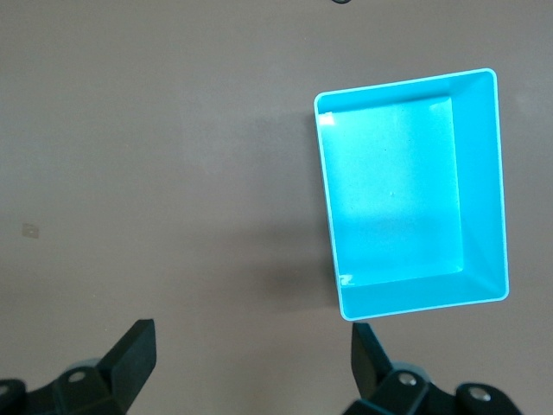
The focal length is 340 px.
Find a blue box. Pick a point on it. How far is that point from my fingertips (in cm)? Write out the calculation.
Where the fingertips would meet: pixel (256, 330), depth ≈ 16.4 cm
Blue box: pixel (409, 149), depth ≈ 54.1 cm
Ahead = object depth - fingertip depth = 54.1 - 16.4 = 37.7 cm
Right of the fingertips ≈ 22.4 cm
Down from the fingertips ≈ -15.7 cm
Total distance = √(ahead² + right² + down²) = √(37.7² + 22.4² + (-15.7)²) = 46.6 cm
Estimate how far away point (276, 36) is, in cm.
52.2
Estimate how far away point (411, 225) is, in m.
0.558
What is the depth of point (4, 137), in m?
0.548
